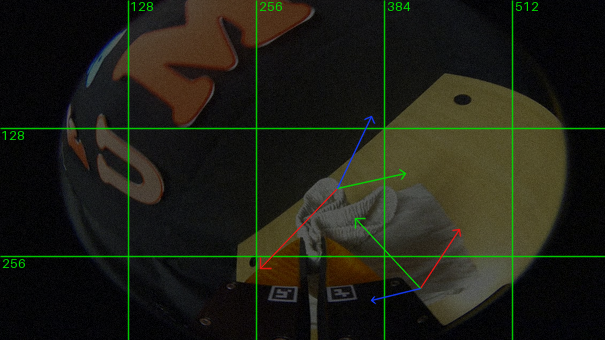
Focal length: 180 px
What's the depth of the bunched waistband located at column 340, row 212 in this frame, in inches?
6.4 inches

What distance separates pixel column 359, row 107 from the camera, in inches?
16.4 inches

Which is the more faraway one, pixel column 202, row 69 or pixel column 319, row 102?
pixel column 319, row 102

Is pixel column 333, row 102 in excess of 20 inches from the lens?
no

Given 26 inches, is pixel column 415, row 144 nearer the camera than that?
yes

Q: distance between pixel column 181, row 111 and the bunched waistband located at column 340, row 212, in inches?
16.1 inches

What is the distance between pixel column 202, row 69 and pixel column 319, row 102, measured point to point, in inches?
11.6 inches

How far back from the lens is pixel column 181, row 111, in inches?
12.0 inches

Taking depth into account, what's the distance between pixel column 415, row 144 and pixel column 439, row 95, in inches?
10.0 inches

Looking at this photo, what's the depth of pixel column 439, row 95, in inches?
14.4 inches

